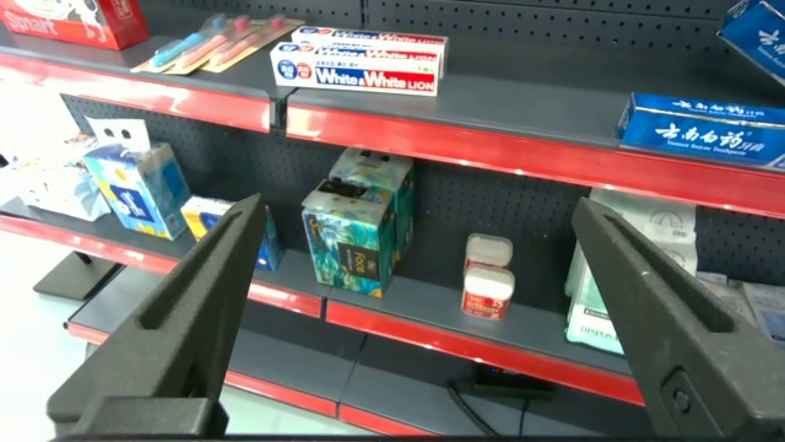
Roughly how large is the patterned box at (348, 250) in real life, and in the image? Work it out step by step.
Physical size ≈ 19.1 cm
Edge pixels: (348, 184), (348, 289)
Apparent size = 289 − 184 = 105 px
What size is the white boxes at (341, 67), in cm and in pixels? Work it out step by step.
Physical size ≈ 20.3 cm
Edge pixels: (272, 63), (438, 74)
Apparent size = √((438 − 272)² + (74 − 63)²) = 166 px
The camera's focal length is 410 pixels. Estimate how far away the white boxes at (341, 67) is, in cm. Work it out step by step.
Depth = focal length × physical size ÷ apparent size = 410 × 20.3 ÷ 166 = 50.1 cm
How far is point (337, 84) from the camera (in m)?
0.498
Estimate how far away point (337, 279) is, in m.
0.724
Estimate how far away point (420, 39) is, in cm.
51.2
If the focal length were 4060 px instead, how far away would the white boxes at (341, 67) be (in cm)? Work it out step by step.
Depth = focal length × physical size ÷ apparent size = 4060 × 20.3 ÷ 166 = 496.5 cm
